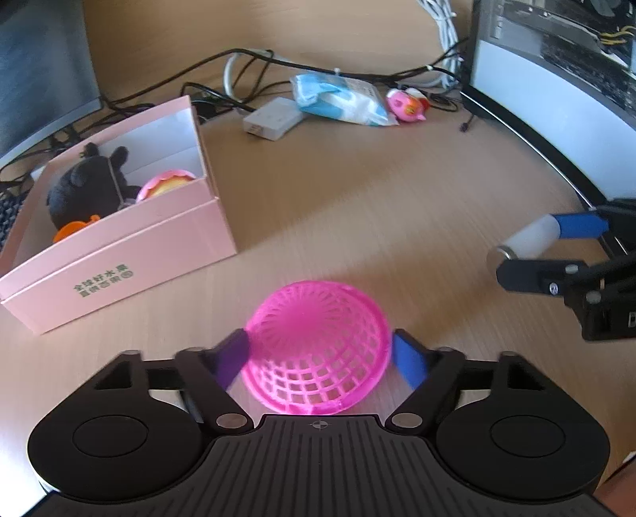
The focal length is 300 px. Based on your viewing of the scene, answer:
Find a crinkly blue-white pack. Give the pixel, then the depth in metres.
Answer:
[341,99], 0.312 metres

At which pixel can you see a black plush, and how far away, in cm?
[84, 186], 19.3 cm

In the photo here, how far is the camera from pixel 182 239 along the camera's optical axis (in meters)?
0.180

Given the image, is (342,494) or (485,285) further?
(485,285)

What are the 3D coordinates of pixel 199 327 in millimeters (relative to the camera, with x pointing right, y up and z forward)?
(-76, -40, 177)

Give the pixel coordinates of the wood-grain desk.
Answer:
(357, 206)

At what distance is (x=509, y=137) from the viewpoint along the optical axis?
32.8 cm

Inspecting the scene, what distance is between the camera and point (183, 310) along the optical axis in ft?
0.608

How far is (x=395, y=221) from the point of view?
0.745 feet

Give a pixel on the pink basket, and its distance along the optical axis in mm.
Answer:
(318, 350), 133 mm

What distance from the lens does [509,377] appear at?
0.075 m

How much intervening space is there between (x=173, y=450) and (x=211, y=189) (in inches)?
5.87

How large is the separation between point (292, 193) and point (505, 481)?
0.247 m

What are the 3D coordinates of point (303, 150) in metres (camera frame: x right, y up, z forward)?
(-0.016, 0.119, 0.298)

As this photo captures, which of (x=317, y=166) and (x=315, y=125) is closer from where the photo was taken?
(x=317, y=166)

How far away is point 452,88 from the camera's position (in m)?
0.409

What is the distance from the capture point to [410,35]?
361 millimetres

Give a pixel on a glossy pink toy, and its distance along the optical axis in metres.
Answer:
[407,105], 0.310 metres

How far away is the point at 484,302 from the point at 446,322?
0.034 meters

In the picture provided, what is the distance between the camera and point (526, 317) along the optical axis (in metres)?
0.168

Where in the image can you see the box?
(119,222)

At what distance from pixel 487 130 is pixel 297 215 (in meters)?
0.308

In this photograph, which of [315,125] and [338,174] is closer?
[338,174]
